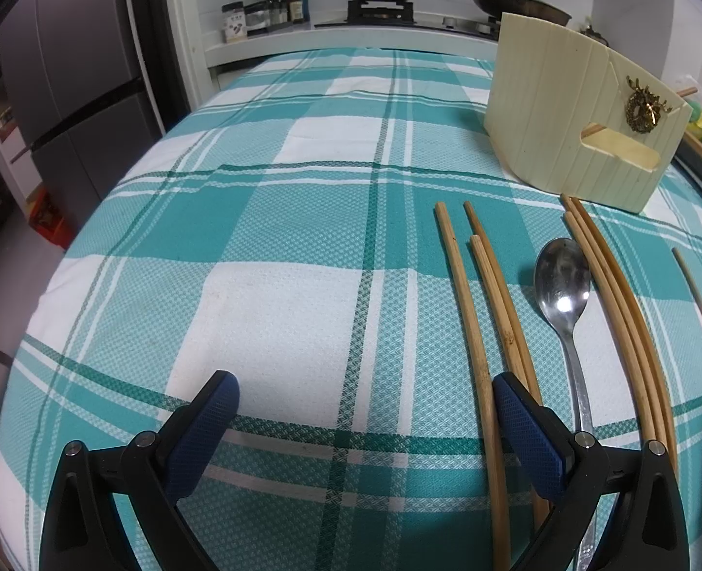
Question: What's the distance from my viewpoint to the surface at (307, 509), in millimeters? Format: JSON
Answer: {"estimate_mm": 81}

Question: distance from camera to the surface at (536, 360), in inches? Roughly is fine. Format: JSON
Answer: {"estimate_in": 4}

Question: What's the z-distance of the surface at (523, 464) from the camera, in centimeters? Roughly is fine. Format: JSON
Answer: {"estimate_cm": 7}

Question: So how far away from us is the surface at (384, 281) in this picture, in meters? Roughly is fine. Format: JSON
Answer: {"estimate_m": 0.14}

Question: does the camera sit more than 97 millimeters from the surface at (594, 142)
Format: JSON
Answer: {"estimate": true}

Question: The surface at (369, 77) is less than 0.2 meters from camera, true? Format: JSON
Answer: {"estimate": false}

